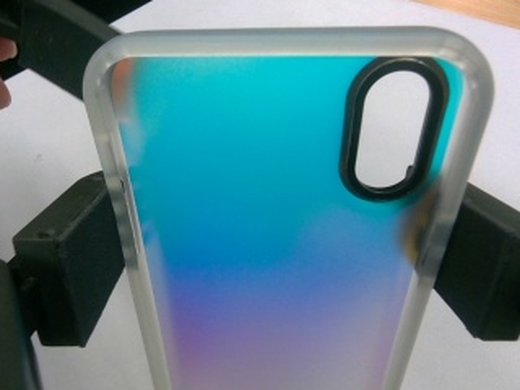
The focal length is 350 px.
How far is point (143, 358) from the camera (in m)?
0.192
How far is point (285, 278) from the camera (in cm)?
8.0
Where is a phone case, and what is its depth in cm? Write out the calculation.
Location: (285, 254)
Edge pixels: (116, 212), (457, 207)
Apparent size = √((457 - 116)² + (212 - 207)²) = 341 px
Real size ≈ 7.1 cm
Depth = focal length × real size / apparent size = 350 × 7.1 / 341 = 7.3 cm
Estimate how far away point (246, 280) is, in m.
0.082
